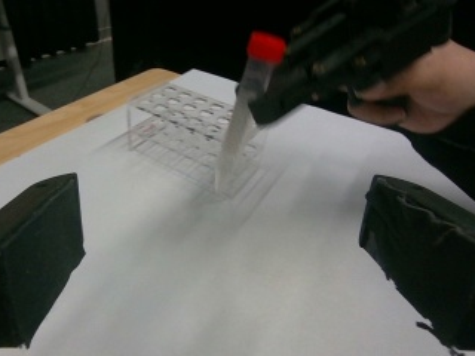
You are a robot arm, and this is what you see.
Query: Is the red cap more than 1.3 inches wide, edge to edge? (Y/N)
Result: N
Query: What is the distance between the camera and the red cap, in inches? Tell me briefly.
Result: Close to 7.5 inches.
